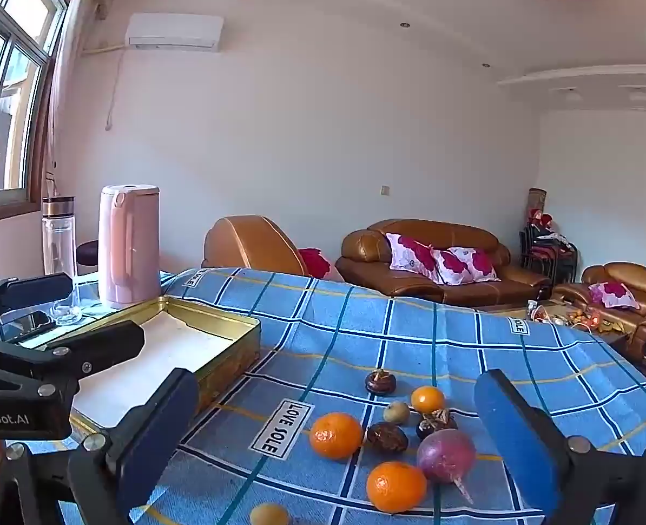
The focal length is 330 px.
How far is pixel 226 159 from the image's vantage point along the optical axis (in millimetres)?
2510

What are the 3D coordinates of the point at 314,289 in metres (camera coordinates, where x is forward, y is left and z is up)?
(0.602, 0.015, -0.049)

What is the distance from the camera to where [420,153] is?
316.9cm

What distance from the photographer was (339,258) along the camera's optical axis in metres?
2.99

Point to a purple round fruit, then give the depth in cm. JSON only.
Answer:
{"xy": [446, 455], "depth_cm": 22.4}

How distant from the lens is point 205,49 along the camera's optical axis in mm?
2182

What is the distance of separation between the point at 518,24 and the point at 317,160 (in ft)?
7.74

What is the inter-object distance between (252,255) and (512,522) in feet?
4.64

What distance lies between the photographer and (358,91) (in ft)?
9.17

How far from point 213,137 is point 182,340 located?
2363 mm

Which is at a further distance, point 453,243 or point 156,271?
point 453,243

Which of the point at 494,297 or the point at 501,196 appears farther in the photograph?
the point at 501,196

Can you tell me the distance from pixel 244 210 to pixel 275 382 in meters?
2.41

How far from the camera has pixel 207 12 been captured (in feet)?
6.86

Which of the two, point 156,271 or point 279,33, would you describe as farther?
point 279,33

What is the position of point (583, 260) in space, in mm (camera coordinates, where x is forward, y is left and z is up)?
(3199, -3226, 66)

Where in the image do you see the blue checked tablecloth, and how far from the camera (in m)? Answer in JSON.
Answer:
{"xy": [441, 336], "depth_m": 0.493}

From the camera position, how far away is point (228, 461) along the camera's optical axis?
24.7 centimetres

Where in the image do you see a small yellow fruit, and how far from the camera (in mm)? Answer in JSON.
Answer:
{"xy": [269, 518], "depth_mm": 177}

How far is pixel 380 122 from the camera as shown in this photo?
293.7 centimetres
